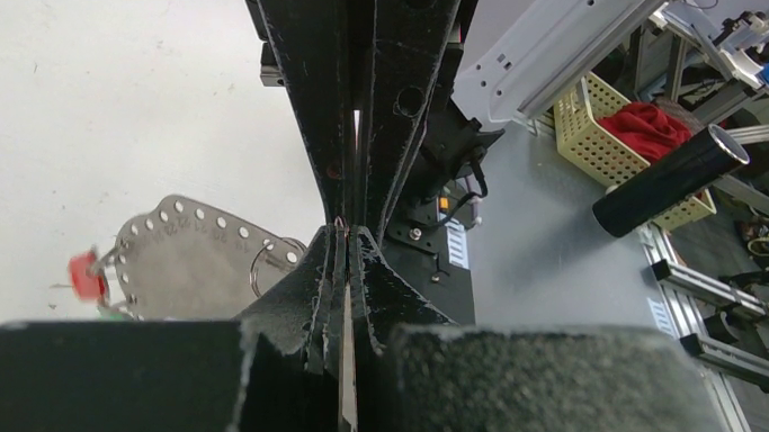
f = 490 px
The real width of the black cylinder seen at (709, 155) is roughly 64 mm.
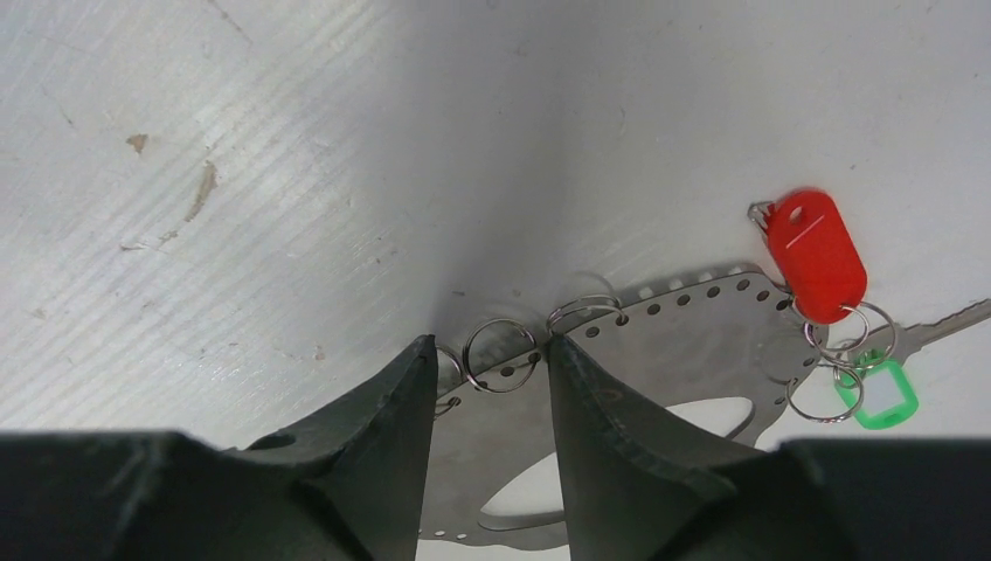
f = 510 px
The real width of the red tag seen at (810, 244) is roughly 21 mm.
